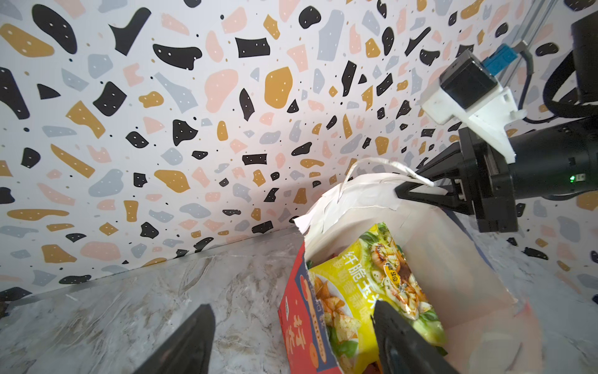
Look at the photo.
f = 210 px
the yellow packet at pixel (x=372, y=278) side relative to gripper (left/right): right
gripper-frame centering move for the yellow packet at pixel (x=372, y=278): 95 millimetres to the right, then 116 millimetres down
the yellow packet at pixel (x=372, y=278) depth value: 259 millimetres
